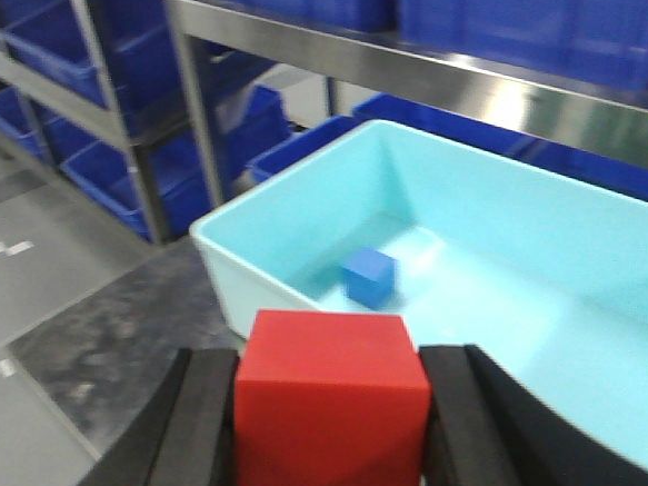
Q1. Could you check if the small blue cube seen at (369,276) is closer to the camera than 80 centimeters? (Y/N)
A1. Y

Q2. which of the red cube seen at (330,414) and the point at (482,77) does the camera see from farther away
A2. The point at (482,77) is further away.

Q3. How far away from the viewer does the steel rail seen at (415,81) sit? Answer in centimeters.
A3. Roughly 61.4 centimeters.

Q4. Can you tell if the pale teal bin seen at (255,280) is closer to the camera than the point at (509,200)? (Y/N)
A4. Y

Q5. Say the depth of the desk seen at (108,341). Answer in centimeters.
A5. 50.0 centimeters or so.

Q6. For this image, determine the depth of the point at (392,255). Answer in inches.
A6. Roughly 20.2 inches from the viewpoint.

